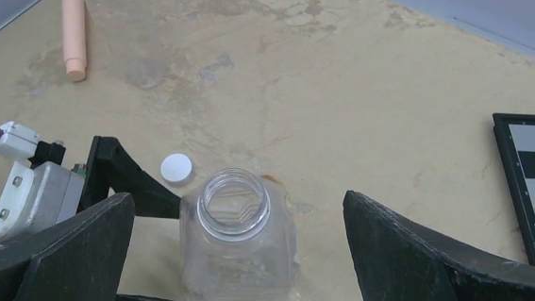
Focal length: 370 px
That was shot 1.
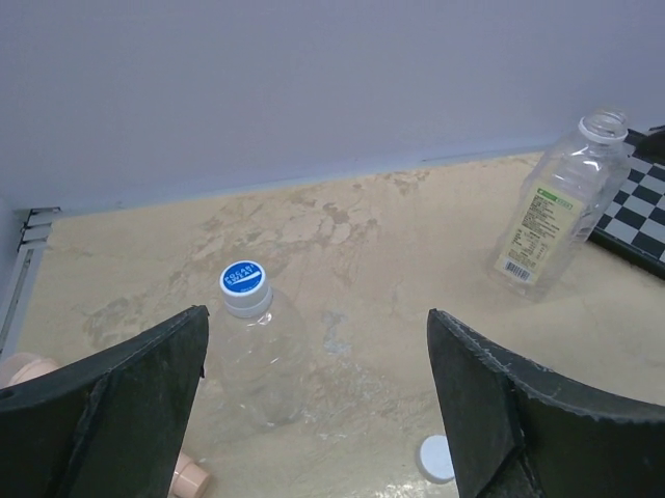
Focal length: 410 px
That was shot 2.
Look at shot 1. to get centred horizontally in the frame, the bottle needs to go right.
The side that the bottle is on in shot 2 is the right.
